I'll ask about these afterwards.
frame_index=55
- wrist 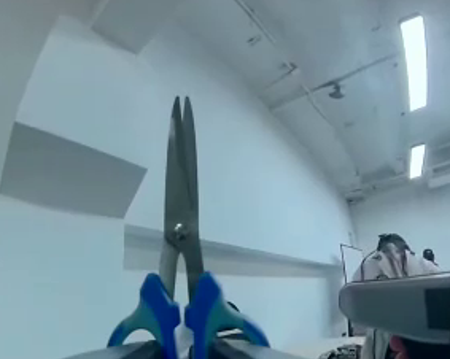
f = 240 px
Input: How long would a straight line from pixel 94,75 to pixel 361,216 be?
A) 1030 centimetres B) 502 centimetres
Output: B)
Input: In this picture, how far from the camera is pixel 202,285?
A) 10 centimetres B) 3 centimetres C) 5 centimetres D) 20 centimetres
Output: A)
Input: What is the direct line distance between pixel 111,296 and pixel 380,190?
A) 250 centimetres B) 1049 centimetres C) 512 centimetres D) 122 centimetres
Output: C)
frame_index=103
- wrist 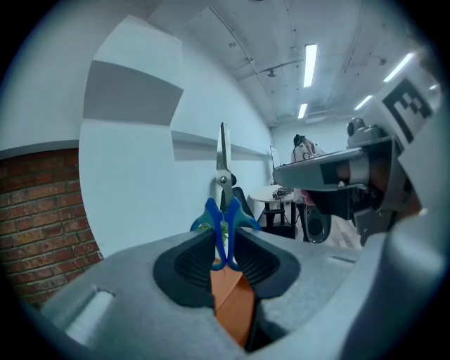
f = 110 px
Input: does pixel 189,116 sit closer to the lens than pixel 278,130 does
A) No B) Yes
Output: B)
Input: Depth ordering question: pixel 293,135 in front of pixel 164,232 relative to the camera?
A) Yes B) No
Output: B)
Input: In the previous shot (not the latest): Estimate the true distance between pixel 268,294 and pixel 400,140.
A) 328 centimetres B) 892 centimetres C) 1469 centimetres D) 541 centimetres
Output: A)
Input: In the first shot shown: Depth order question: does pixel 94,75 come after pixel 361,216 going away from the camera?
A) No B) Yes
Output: A)
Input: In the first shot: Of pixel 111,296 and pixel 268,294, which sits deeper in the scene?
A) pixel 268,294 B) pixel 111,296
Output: A)
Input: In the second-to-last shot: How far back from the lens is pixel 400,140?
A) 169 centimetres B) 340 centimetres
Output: B)
